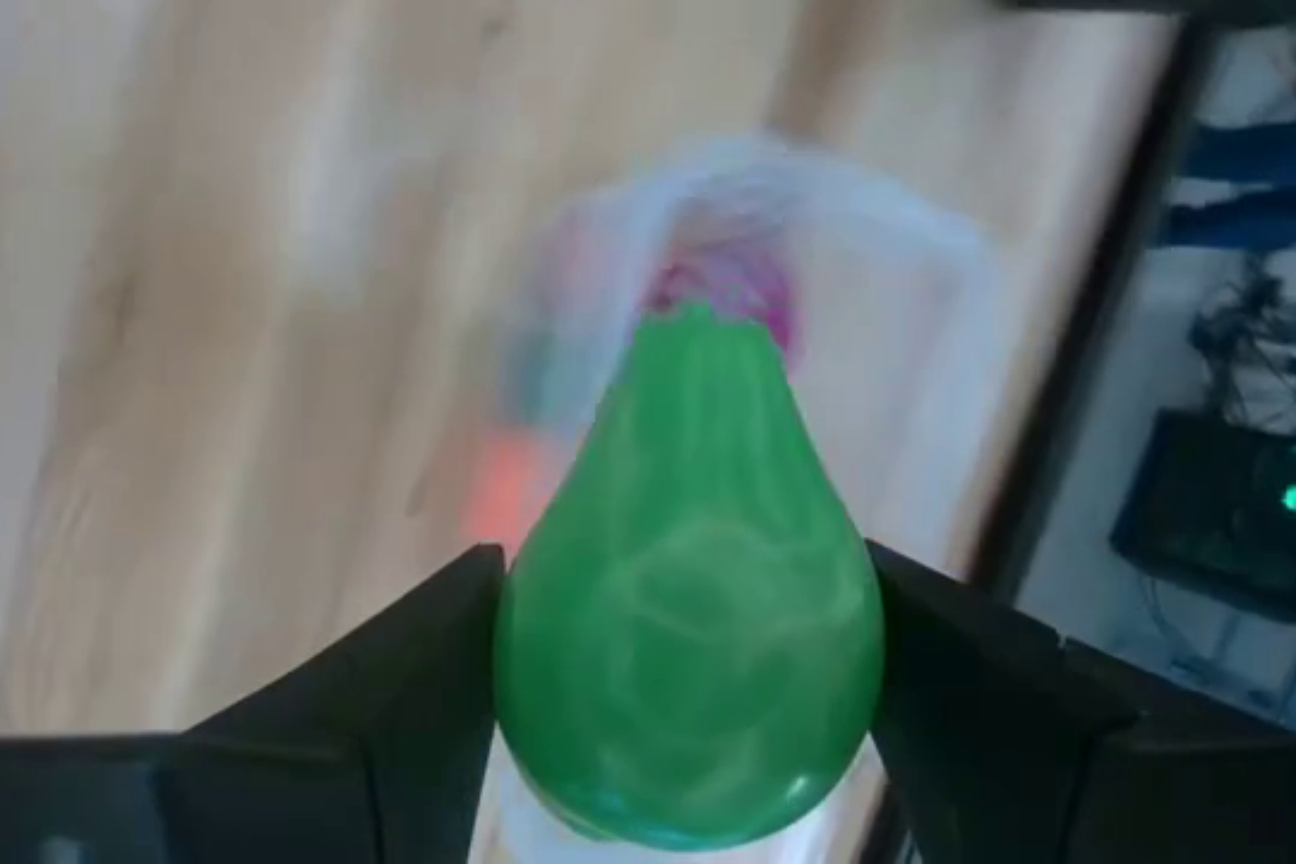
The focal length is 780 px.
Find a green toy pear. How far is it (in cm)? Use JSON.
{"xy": [687, 639], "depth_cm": 8.1}
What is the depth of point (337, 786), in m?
0.054
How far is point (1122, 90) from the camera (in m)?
0.362
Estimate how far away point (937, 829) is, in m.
0.080
